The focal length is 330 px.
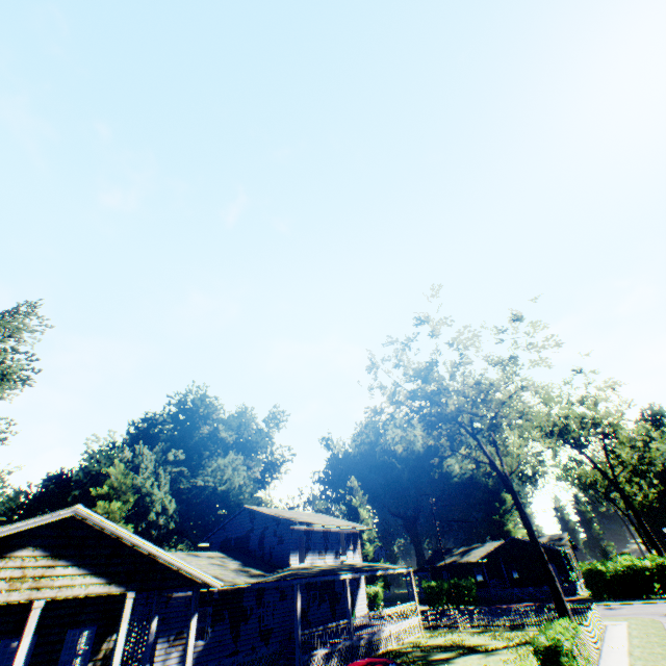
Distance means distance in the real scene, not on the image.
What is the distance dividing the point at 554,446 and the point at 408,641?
741 inches

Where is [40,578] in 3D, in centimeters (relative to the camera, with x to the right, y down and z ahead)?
(-816, 682, 927)

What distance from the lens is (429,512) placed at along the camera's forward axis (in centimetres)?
7088

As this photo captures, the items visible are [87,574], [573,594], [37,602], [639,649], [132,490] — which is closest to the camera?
[37,602]

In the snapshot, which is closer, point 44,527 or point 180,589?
point 44,527

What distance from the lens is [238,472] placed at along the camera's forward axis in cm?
3775

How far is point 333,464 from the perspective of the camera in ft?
246

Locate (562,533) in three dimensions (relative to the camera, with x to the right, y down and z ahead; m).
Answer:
(34.45, 30.08, 50.00)

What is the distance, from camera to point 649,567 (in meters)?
32.8

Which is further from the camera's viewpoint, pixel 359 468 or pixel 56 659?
pixel 359 468

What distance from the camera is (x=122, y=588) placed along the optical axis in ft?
34.9

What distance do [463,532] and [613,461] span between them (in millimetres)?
35876

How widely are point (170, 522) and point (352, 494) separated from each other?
3104cm

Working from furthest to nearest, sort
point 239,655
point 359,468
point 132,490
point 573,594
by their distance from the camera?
point 359,468 → point 573,594 → point 132,490 → point 239,655

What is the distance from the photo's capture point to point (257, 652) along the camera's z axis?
20.7 metres

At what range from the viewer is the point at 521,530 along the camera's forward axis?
215 ft

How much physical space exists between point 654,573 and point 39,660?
48.0 meters

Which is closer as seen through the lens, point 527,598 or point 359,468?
point 527,598

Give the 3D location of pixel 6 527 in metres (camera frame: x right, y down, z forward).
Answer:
(-8.56, 5.10, 8.74)

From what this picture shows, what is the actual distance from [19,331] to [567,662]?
2002 inches

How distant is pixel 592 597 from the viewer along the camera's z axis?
1372 inches

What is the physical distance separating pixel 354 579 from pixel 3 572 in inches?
1142

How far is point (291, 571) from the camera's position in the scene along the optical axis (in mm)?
22094
